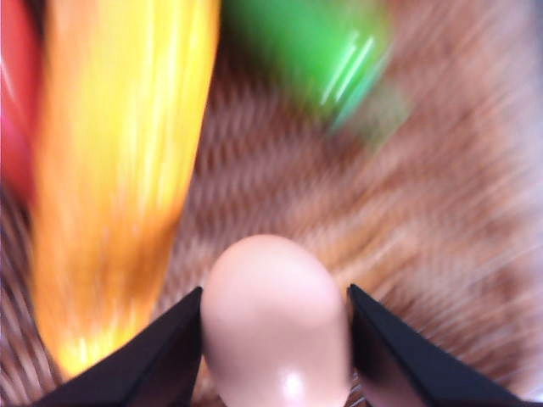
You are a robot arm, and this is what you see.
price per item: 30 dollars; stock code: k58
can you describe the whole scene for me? it's a blurry close-up of some colorful, shiny objects on a brown, textured surface. there's a long yellow-orange one, a green one and a bit of something red at the left. at the bottom, a pale pinkish rounded object sits between two dark gripper fingers.
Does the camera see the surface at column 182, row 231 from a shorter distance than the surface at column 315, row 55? no
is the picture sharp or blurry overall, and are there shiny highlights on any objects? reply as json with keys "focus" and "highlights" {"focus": "blurry", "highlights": true}
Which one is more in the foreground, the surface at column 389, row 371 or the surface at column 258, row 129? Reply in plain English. The nearer one is the surface at column 389, row 371.
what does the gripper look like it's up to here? it seems to be grasping or about to pick up a pale, rounded object.
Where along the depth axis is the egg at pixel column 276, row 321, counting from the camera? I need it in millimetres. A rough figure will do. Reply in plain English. About 97mm.
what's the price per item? 30 dollars
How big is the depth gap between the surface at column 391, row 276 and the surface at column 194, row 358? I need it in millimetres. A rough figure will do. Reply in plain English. Looks like 83mm.
